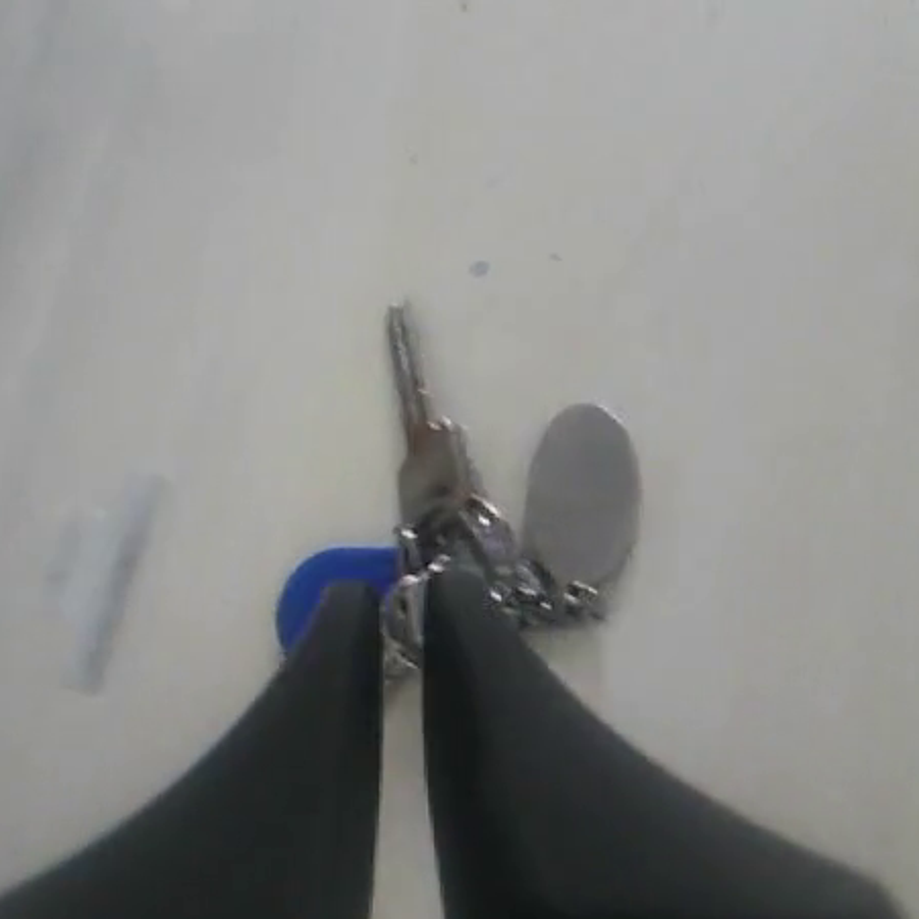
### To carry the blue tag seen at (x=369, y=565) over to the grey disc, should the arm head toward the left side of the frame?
No

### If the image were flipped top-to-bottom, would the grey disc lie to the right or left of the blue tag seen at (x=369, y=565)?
Right

